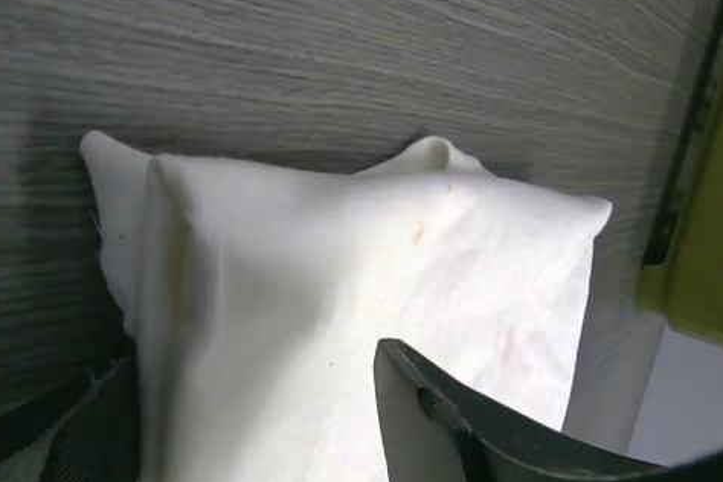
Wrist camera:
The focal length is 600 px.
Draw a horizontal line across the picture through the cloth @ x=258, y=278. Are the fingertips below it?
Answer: yep
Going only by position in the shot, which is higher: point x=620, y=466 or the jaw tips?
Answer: the jaw tips
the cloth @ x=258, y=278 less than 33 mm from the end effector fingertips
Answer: yep
